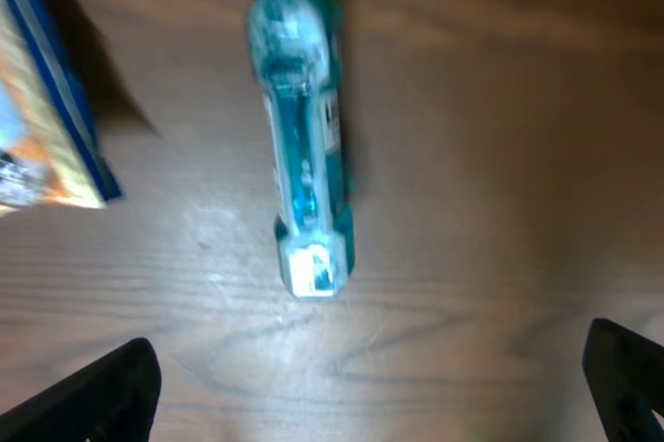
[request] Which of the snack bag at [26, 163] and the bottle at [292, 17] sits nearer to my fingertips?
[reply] The bottle sits closer.
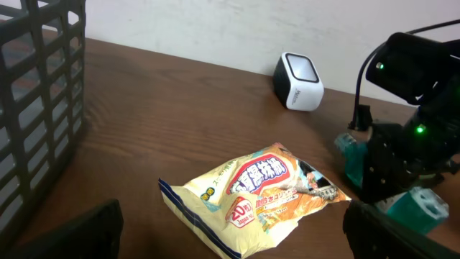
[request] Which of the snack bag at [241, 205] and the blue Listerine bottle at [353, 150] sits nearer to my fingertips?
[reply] The snack bag sits closer.
